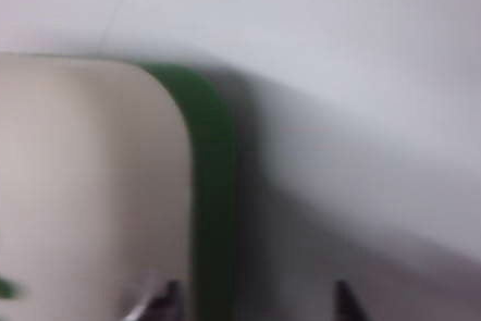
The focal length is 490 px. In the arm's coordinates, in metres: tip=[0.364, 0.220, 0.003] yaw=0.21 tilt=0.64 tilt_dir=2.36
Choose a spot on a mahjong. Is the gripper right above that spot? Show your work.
Mahjong: at (58, 197)
Spot straight below the gripper: (339, 225)
Gap right in the picture ≈ -0.038 m
Gap up in the picture ≈ 0.017 m
Picture right, in the arm's axes = (cos(yaw), sin(yaw)) = (cos(0.21), sin(0.21)) = (0.978, 0.208)
Picture up, in the arm's axes = (-sin(yaw), cos(yaw)) = (-0.208, 0.978)
Move = gap right · picture right + gap up · picture up = -0.038 · (0.978, 0.208) + 0.017 · (-0.208, 0.978) = (-0.041, 0.009) m
Target = tip + move = (0.364, 0.220) + (-0.041, 0.009) = (0.323, 0.229) m
Distance to move = √((-0.041)² + 0.009²) = 0.042 m
Lined up (within 0.02 m)? 0.042 ≥ 0.02, so no
